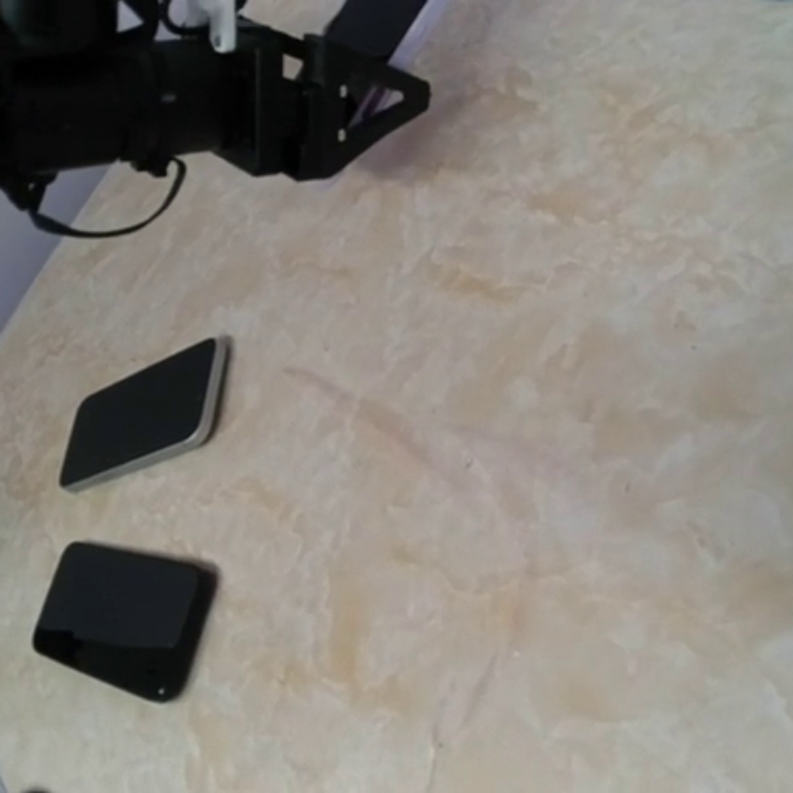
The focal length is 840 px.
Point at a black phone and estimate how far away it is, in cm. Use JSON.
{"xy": [123, 612], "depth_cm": 42.8}
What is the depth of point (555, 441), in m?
0.334
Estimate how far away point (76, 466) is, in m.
0.519
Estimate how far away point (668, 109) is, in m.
0.379
